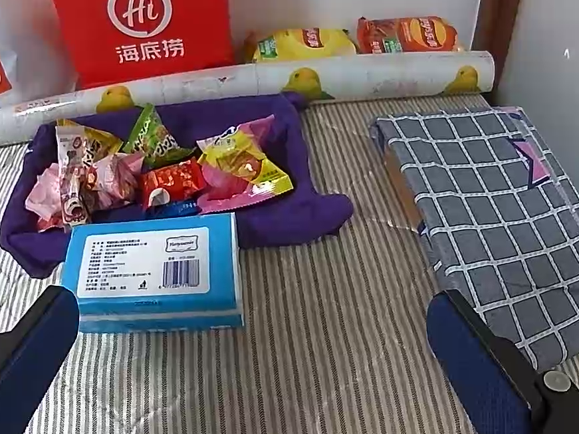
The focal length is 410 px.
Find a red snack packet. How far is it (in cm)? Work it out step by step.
Position in the image: (180, 181)
Edges: (141, 193), (201, 174)
Size in pixels = √((201 − 141)² + (193 − 174)²) = 63 px
Physical size ≈ 6.7 cm
Depth = focal length × physical size ÷ size in pixels = 410 × 6.7 ÷ 63 = 43.6 cm
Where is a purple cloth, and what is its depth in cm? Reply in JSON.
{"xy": [302, 214], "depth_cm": 38.5}
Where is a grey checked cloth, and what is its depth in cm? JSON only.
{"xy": [509, 232], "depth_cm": 36.0}
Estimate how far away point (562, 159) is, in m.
0.540
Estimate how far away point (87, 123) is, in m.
0.519
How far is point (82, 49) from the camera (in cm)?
51.5
